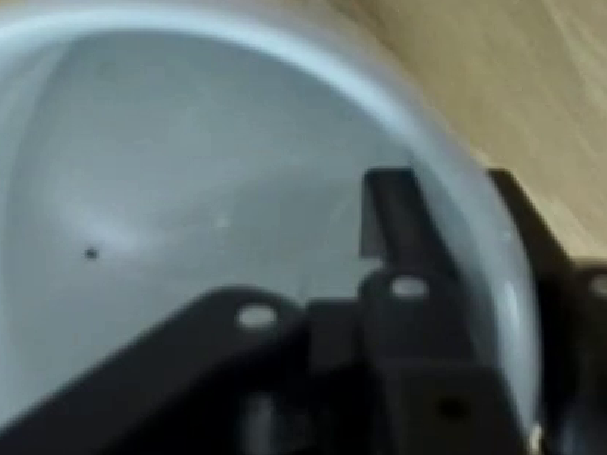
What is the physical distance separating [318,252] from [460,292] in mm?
92

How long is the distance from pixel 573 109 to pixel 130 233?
0.09 meters

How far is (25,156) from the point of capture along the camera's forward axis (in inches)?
7.88

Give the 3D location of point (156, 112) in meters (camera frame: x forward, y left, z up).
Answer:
(0.211, 0.029, 0.023)

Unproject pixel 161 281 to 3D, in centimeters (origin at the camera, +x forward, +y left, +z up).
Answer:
(21.7, 2.9, -1.1)

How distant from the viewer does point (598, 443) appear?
4.53 inches

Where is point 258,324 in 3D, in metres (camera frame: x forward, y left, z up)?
(0.119, 0.005, -0.010)

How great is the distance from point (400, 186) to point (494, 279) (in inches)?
1.07

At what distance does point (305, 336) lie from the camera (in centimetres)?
12.3

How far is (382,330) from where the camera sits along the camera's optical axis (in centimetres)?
12.1

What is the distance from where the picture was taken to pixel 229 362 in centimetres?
11.3

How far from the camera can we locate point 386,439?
9.7 centimetres

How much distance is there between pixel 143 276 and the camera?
21.5 centimetres

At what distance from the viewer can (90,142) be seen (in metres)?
0.21

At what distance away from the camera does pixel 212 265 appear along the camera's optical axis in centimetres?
22.1
